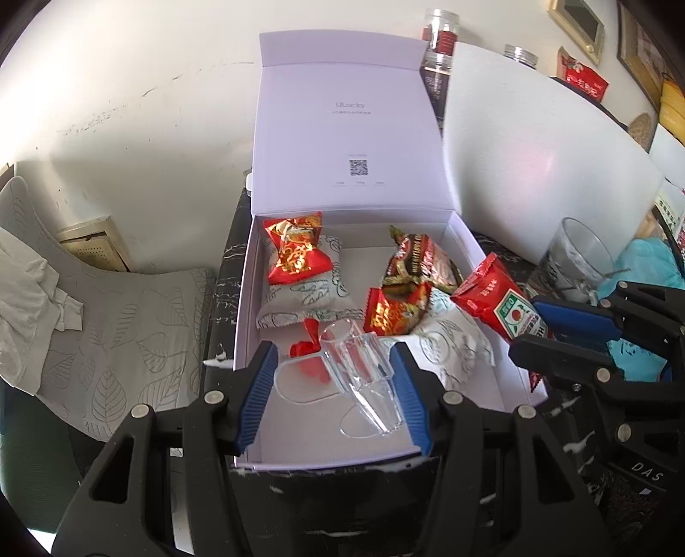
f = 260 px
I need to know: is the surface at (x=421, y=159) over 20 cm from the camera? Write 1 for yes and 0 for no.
1

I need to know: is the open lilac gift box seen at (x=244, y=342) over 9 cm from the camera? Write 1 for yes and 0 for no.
1

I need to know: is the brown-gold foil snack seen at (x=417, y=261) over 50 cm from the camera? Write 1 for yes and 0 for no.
0

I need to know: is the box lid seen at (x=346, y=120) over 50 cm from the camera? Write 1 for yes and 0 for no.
0

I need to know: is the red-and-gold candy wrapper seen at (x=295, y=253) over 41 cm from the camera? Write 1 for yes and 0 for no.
0

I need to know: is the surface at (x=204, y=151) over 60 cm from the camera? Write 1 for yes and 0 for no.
0

